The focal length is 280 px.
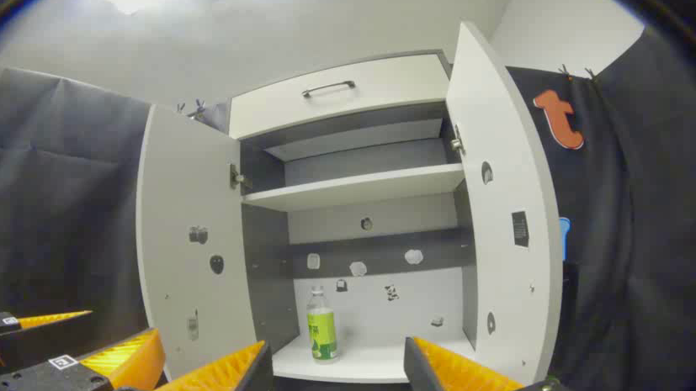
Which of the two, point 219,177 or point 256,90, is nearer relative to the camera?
point 219,177

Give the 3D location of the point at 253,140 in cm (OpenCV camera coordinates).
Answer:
(-22.0, -15.3, 60.3)

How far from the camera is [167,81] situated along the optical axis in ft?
4.346

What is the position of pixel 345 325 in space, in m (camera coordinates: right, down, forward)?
(-0.004, 0.456, 0.745)

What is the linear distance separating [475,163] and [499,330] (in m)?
0.286

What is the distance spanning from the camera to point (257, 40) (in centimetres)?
132.7

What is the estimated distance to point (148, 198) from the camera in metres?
0.290

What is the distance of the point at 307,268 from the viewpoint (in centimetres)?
80.0

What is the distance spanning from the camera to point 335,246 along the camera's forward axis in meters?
0.795

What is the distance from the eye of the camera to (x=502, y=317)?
0.938 ft

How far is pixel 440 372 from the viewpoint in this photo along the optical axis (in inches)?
3.63

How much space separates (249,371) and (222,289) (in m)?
0.388

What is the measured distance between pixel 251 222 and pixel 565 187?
0.996 m

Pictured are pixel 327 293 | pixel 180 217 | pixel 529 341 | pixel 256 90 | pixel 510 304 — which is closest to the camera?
pixel 529 341

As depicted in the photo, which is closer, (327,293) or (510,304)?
(510,304)

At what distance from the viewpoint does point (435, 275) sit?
0.718 m

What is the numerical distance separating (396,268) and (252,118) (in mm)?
601
